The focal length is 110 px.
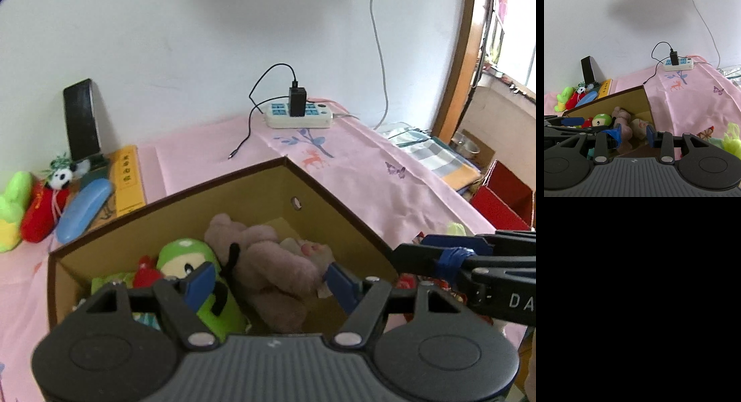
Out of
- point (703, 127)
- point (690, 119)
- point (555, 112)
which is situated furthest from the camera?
point (555, 112)

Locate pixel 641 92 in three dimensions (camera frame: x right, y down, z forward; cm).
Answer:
(-0.2, -1.8, 36.2)

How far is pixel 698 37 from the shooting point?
58.3 centimetres

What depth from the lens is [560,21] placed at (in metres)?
0.42

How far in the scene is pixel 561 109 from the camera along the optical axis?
570mm

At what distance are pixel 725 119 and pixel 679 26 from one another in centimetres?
55.0

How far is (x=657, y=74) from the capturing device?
1.981ft

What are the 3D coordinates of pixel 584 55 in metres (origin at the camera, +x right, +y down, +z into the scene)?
(-0.346, -0.260, 0.582)

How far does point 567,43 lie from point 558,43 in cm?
7.0

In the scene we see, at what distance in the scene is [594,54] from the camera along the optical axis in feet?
1.94

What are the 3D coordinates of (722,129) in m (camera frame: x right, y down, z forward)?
(0.236, 0.090, 0.260)

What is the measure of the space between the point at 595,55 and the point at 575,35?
7.26 inches

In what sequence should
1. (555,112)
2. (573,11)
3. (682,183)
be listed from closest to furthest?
(682,183), (573,11), (555,112)

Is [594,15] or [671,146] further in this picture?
[594,15]

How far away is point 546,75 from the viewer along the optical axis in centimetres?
59.4

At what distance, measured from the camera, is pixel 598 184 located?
3.6 cm

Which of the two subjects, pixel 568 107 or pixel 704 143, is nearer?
pixel 704 143

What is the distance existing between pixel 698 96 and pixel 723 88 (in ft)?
0.41

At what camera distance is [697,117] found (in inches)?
12.87

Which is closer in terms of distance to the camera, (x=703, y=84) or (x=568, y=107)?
(x=703, y=84)

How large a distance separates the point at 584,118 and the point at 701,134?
395 mm

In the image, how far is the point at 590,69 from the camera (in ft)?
1.94

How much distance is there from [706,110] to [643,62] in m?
0.46
